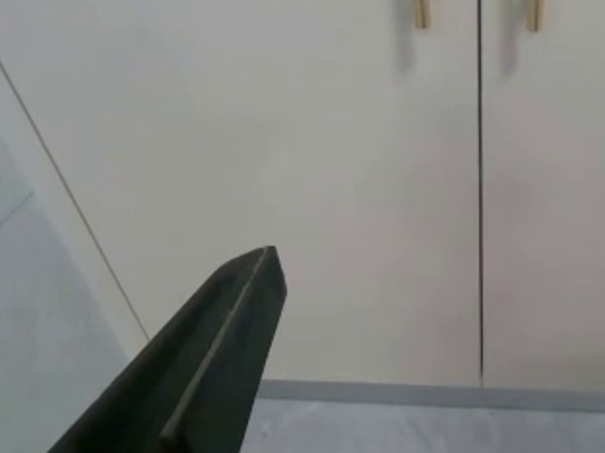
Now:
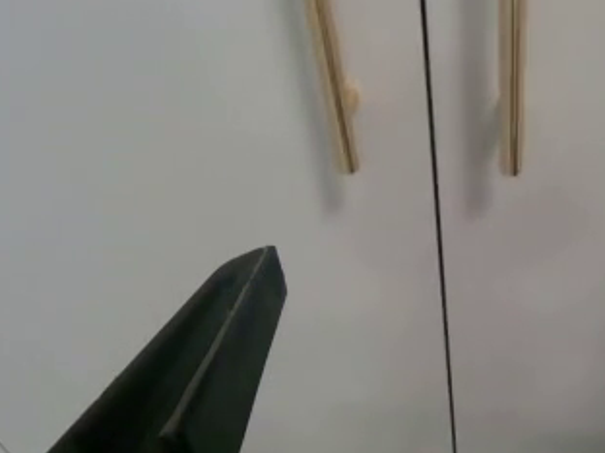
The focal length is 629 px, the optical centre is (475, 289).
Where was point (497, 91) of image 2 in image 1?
out of view
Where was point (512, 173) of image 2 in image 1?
[535, 30]
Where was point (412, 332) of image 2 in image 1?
[457, 169]
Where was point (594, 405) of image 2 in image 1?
[588, 243]
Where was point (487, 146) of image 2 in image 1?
[517, 14]
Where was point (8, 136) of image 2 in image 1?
[205, 2]
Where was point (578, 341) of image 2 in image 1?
[577, 180]
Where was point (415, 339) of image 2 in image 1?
[459, 176]
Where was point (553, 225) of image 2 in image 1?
[559, 78]
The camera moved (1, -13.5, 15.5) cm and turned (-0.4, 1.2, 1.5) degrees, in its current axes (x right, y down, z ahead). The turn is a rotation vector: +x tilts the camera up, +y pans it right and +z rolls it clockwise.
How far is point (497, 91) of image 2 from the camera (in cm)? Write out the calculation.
Match in image 1: out of view, so can't triangulate
Depth ≈ 27.9 cm
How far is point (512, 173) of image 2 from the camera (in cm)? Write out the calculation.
Match in image 1: (535, 30)
Lens distortion: small
With the camera's turn undone = (535, 30) rotated by (0.4, -1.2, -1.5) degrees = (515, 24)
Disparity in y = 24 − 173 = -149 px
Pixels from centre = 24 − 289 = -265 px
Depth = (focal length × move down − pixels from centre × move ahead) ÷ disparity = (629 × (-13.5) − (-265) × 15.5) ÷ (-149) = (-8491.5 − (-4107.5)) ÷ (-149) = -4384 ÷ (-149) = 29.4 cm
